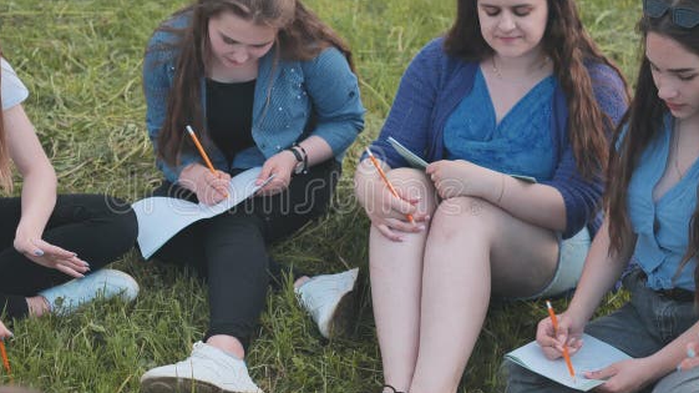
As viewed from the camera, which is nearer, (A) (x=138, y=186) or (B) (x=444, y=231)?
(B) (x=444, y=231)

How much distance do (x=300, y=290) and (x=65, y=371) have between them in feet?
2.51

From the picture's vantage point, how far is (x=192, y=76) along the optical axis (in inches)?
138

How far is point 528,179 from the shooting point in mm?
3098

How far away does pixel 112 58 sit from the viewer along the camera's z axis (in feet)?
16.0

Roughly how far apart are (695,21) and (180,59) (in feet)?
5.27

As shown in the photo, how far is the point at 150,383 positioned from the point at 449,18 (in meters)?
3.29

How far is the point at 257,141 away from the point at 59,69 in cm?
157

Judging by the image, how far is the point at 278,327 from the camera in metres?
3.22

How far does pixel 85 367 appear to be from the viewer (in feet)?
9.63

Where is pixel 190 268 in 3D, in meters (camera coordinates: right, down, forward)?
(-0.50, 0.23, 3.48)

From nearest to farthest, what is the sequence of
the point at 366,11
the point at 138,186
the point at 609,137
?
the point at 609,137
the point at 138,186
the point at 366,11

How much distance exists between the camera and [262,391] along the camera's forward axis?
116 inches

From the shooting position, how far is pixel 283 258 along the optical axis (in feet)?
12.1

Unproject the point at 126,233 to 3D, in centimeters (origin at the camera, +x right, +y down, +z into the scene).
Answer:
(-68, 11, 334)

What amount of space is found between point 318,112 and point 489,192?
2.80 feet

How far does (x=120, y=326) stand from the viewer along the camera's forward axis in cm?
315

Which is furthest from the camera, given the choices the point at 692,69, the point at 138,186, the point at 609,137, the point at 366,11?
the point at 366,11

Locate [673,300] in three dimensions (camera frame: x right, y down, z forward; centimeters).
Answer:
(84, 27, 291)

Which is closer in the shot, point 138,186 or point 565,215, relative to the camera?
point 565,215

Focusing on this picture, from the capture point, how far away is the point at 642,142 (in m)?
2.90

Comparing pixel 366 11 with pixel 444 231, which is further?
pixel 366 11

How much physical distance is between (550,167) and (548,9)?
453 mm
